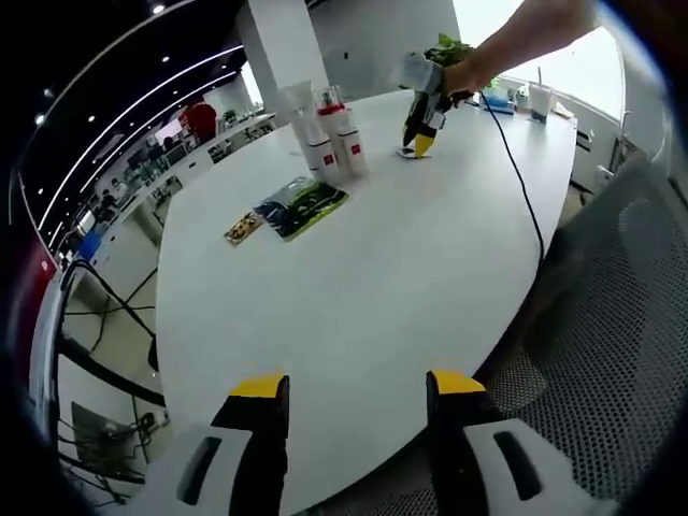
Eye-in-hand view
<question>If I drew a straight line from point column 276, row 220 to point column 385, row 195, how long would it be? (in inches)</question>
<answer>6.3 inches.</answer>
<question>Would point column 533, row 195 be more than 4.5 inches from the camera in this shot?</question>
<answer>Yes.</answer>
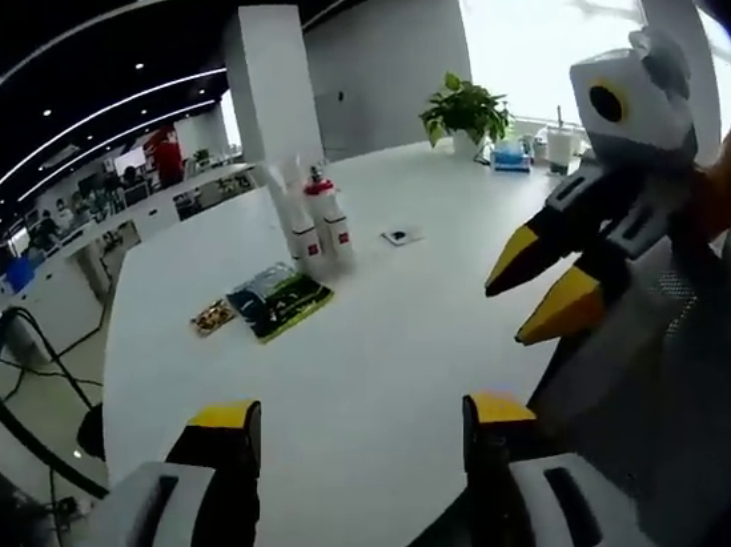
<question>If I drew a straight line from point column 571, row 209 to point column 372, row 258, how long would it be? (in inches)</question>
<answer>12.4 inches.</answer>
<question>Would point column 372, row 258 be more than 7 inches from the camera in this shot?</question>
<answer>Yes.</answer>
